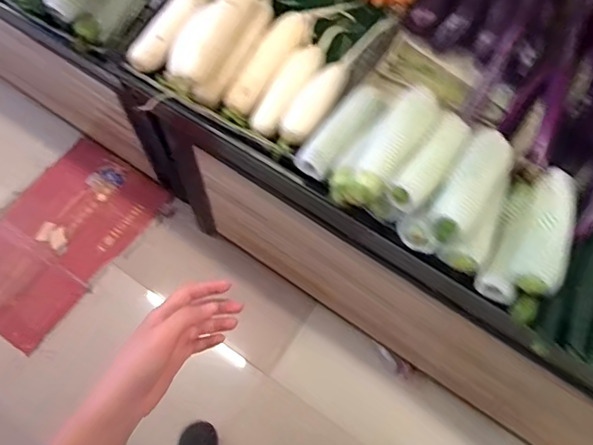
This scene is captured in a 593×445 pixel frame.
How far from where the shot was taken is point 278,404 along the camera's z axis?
1478mm

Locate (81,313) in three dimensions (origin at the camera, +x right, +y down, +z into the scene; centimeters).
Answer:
(-68.6, 28.9, 155.9)

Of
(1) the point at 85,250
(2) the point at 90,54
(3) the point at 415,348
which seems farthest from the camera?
(1) the point at 85,250

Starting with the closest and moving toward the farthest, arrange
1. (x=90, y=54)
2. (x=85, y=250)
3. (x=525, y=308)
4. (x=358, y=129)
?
(x=525, y=308)
(x=358, y=129)
(x=90, y=54)
(x=85, y=250)

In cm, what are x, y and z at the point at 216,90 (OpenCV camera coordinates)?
(-14.6, -23.9, 88.7)

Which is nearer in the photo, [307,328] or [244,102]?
[244,102]

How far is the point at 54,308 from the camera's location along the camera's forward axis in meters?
1.563

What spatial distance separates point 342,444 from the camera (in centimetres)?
141.0

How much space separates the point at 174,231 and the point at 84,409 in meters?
1.268

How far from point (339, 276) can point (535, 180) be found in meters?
0.776

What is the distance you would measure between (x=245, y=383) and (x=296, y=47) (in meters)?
1.032

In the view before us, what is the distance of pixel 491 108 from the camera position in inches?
33.76

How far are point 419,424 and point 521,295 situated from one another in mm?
870

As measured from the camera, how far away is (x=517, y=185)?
79.2 cm

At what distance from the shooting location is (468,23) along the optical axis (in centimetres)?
88.1

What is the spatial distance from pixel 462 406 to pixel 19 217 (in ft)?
5.015

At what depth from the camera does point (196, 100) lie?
878 millimetres

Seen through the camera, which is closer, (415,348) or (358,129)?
(358,129)

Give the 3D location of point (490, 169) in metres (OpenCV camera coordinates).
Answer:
(0.290, -0.079, 0.728)

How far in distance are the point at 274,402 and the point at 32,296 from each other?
2.766 feet

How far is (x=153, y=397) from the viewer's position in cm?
42.1

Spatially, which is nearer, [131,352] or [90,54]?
[131,352]

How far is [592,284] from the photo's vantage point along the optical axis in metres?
0.667
